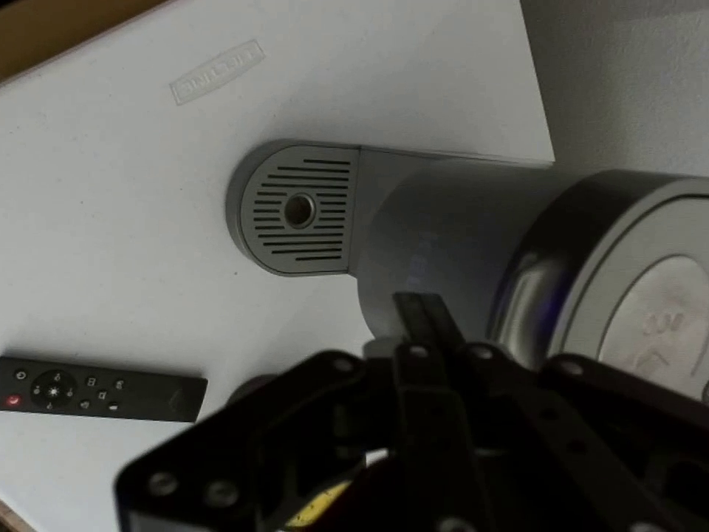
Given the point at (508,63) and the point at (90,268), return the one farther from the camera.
the point at (508,63)

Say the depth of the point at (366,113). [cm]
47.8 centimeters

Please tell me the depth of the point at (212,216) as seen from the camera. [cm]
42.3 centimeters

